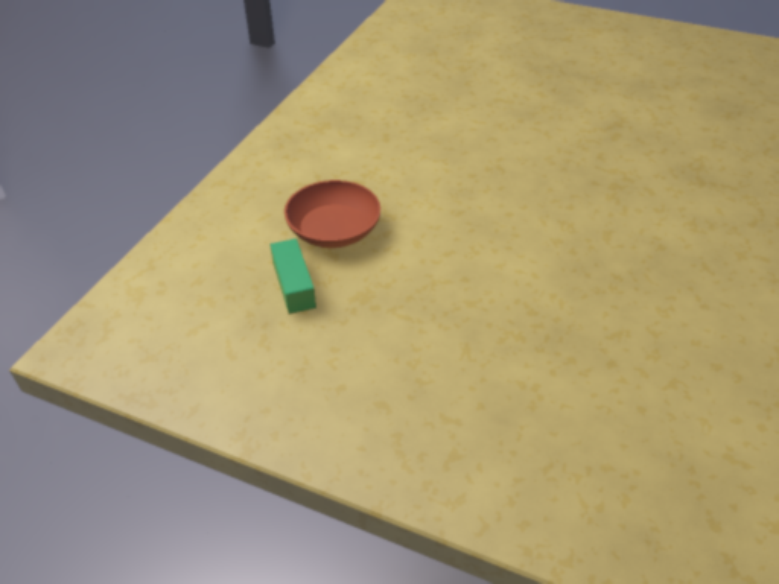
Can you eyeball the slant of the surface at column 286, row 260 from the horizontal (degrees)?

approximately 0 degrees

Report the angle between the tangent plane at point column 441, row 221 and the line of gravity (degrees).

approximately 90 degrees

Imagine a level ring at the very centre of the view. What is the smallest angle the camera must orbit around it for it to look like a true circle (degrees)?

approximately 45 degrees

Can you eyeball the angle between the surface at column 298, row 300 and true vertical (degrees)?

approximately 1 degree

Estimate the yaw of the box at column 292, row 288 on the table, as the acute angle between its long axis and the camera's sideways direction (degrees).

approximately 72 degrees

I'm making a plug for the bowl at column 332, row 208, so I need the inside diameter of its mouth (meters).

approximately 0.08 m

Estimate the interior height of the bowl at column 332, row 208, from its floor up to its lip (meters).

approximately 0.02 m

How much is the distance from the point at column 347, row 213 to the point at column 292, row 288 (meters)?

approximately 0.12 m

